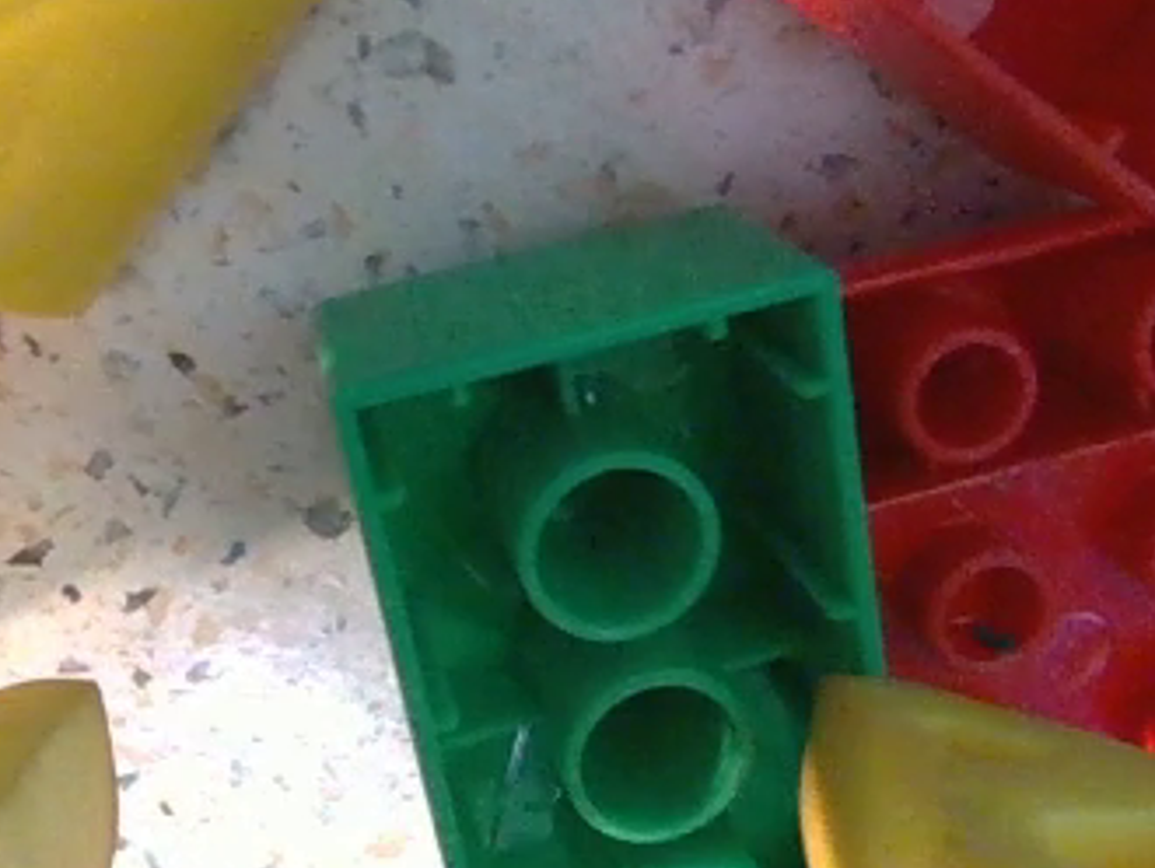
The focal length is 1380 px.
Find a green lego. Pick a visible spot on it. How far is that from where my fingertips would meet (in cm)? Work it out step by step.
Where the fingertips would meet: at (459, 750), depth ≈ 9.3 cm
Green lego: at (593, 428), depth ≈ 8.7 cm
Ahead = object depth - fingertip depth = 8.7 - 9.3 = -0.6 cm
Right of the fingertips ≈ 0.8 cm
Down from the fingertips ≈ -2.3 cm
Straight-line distance = sqrt(ahead^2 + right^2 + down^2) = sqrt((-0.6)^2 + 0.8^2 + (-2.3)^2) = 2.5 cm
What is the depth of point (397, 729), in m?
0.113
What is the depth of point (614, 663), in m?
0.089
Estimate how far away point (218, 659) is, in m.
0.110
